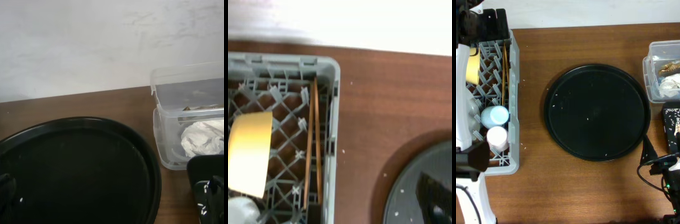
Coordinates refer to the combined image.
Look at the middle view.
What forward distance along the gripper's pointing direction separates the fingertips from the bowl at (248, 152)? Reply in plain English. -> Something like 4.9 inches.
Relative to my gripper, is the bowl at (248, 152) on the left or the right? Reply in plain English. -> Should be left.
